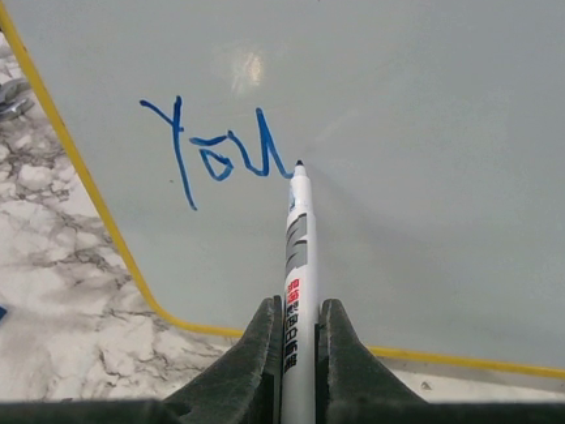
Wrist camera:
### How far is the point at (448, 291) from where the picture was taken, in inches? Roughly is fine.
9 in.

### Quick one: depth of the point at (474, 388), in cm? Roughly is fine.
25 cm.

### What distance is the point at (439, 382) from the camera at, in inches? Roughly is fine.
10 in.

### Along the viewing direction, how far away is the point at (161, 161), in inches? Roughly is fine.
9 in.

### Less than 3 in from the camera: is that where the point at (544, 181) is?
Nope.

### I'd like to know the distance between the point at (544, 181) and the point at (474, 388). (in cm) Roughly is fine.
13 cm.

